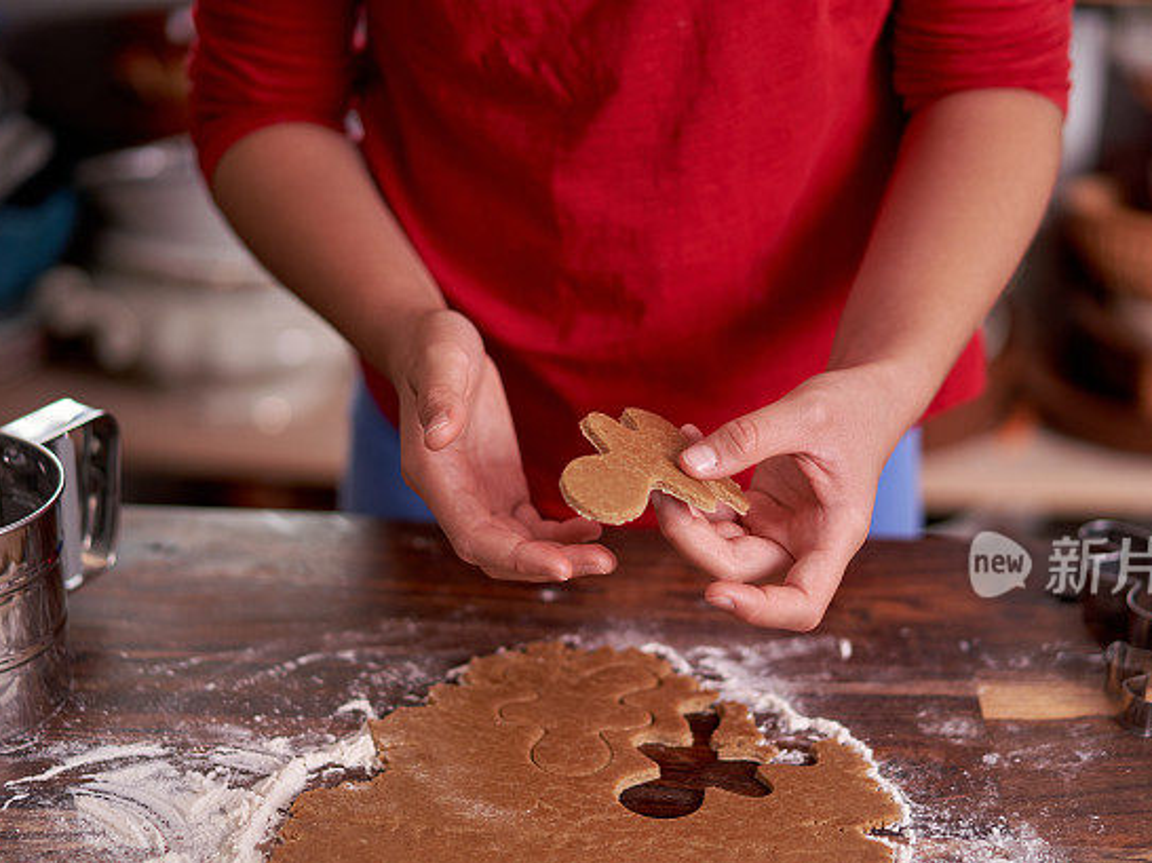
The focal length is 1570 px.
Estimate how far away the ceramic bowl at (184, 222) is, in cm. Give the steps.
Edges: (81, 166), (269, 280)
True size ≈ 32.2 cm
Apparent size = √((269 − 81)² + (280 − 166)²) = 220 px
Distance = focal length × true size ÷ apparent size = 1570 × 32.2 ÷ 220 = 229.8 cm
